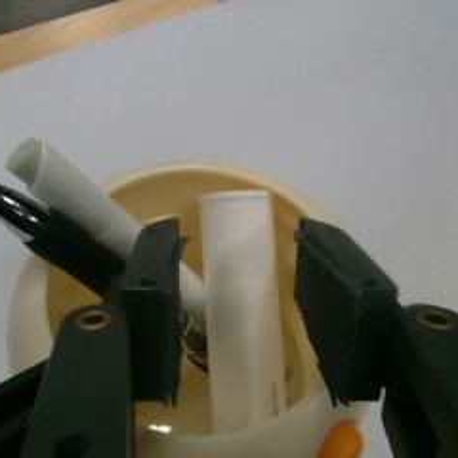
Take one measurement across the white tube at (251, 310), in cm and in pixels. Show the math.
Physical size ≈ 2.1 cm
Opposite edges: (207, 313), (278, 309)
Size in pixels = sqrt((278 - 207)^2 + (313 - 309)^2) = 71 px
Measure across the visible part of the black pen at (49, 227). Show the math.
Physical size ≈ 1.1 cm
Opposite edges: (34, 250), (60, 212)
Size in pixels = sqrt((60 - 34)^2 + (250 - 212)^2) = 46 px
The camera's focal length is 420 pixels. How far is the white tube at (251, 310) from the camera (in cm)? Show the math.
Depth = focal length * physical size / size in pixels = 420 * 2.1 / 71 = 12.4 cm
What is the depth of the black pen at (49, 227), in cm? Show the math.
Depth = focal length * physical size / size in pixels = 420 * 1.1 / 46 = 10.0 cm
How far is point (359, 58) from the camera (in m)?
0.361
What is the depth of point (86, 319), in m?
0.070
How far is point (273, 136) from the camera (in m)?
0.295
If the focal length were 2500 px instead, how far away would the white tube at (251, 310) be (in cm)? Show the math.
Depth = focal length * physical size / size in pixels = 2500 * 2.1 / 71 = 73.9 cm
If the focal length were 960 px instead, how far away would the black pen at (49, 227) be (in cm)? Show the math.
Depth = focal length * physical size / size in pixels = 960 * 1.1 / 46 = 23.0 cm
